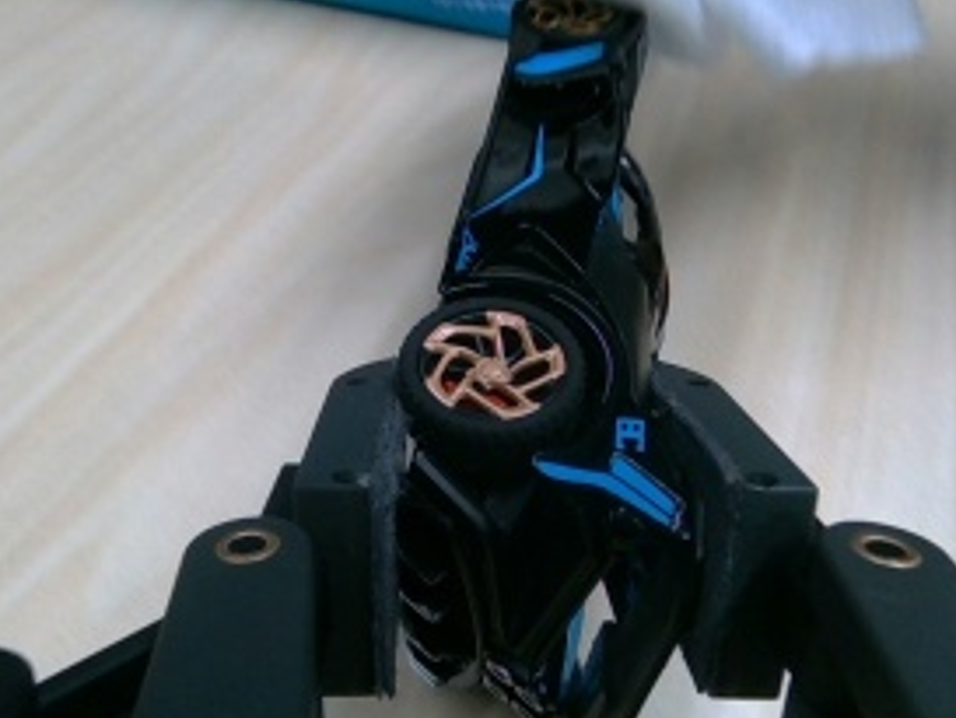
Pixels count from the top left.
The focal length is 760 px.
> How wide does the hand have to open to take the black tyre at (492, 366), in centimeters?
1.9 centimeters
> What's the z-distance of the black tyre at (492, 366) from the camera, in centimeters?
7.8 centimeters
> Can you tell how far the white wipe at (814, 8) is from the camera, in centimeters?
17.2 centimeters
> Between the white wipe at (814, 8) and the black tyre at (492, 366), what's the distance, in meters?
0.148 meters
